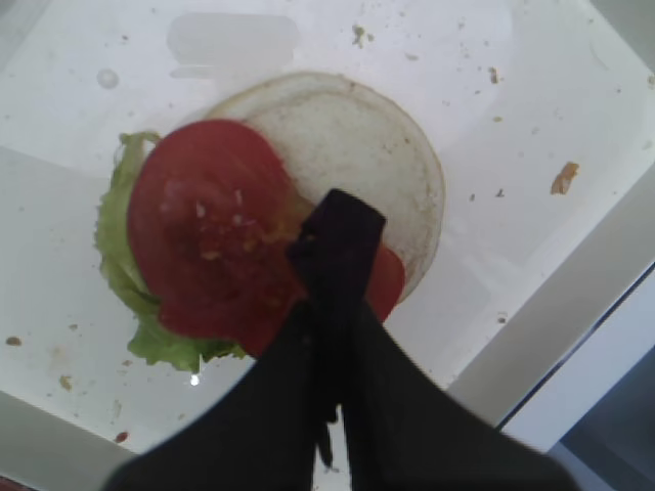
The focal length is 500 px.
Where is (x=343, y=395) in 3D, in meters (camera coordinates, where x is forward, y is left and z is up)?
(0.110, -0.003, -0.038)

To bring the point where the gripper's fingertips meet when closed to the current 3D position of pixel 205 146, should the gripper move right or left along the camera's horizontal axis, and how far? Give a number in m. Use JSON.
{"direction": "left", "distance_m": 0.036}

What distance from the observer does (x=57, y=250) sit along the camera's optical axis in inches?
6.60

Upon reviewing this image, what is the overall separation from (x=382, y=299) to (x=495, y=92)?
0.265ft

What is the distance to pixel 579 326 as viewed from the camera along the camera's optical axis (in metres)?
0.187

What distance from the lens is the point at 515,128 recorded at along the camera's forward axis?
0.178 m

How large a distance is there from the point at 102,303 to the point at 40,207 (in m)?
0.039

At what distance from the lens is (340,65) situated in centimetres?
16.1

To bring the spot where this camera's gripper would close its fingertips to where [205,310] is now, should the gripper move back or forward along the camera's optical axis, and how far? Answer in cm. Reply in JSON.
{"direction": "forward", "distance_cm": 2.1}

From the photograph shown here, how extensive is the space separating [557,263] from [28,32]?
7.82 inches

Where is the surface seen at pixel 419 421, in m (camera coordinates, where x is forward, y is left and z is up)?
(0.068, -0.012, -0.027)

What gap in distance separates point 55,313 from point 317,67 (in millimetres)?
123

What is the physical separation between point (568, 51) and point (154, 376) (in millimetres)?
188

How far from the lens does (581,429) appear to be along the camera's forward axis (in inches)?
9.34

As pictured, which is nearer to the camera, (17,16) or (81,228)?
(17,16)

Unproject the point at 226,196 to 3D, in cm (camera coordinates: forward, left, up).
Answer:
(14.3, 2.9, 0.7)

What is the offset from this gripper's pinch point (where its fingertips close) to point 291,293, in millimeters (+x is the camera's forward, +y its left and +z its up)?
(25, 12, 7)

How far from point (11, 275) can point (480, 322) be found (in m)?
0.172

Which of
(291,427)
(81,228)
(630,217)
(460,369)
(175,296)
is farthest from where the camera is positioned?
(460,369)

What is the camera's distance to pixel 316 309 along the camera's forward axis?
0.363ft

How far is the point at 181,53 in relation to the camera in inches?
6.05

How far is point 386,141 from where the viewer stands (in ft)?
0.525

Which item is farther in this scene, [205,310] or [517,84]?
[517,84]

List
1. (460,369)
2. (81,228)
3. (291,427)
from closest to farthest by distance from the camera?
1. (291,427)
2. (81,228)
3. (460,369)

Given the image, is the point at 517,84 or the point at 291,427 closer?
the point at 291,427

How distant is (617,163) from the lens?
18.9cm

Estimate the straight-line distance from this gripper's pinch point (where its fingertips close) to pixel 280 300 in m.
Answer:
0.030
